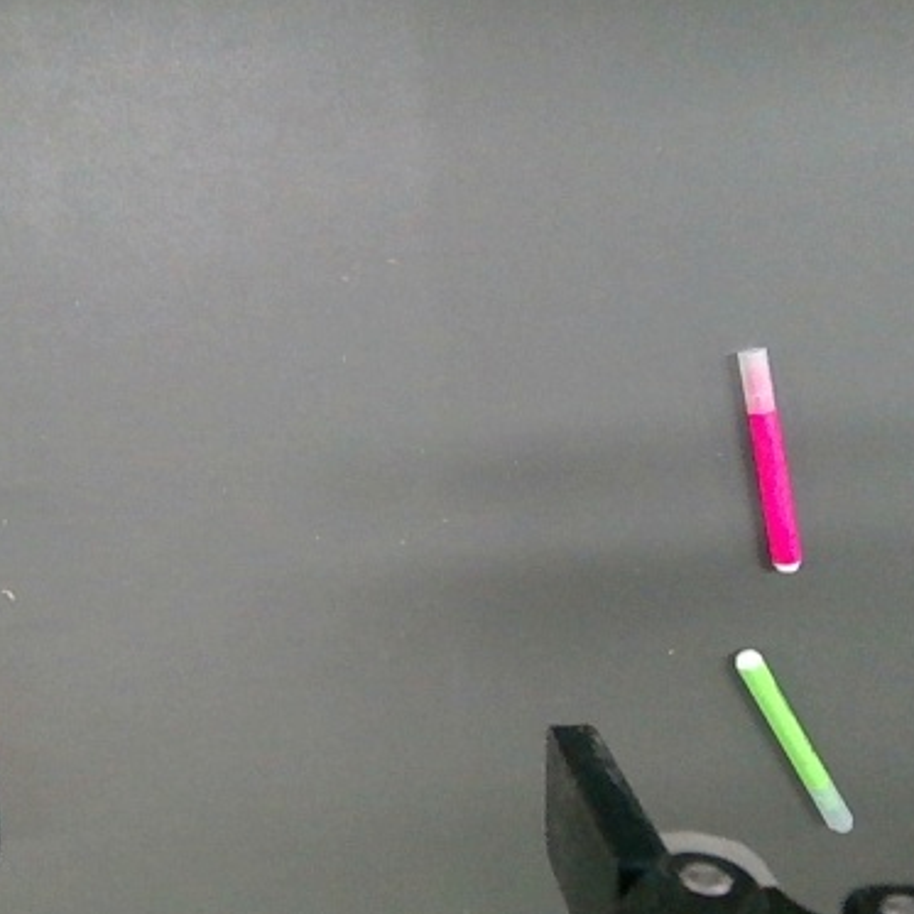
to point at the pink marker how must the gripper move in left right and up down
(in millimeters)
Answer: 254 millimeters right, 13 millimeters up
how far ahead along the gripper direction is the pink marker
(in millimeters)
Answer: 370 millimeters
